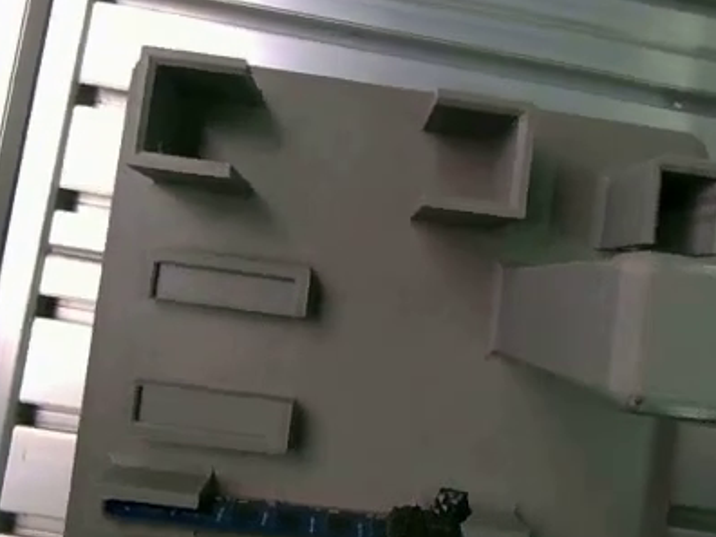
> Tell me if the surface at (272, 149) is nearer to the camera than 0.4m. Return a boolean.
true
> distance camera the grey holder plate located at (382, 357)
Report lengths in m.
0.262m
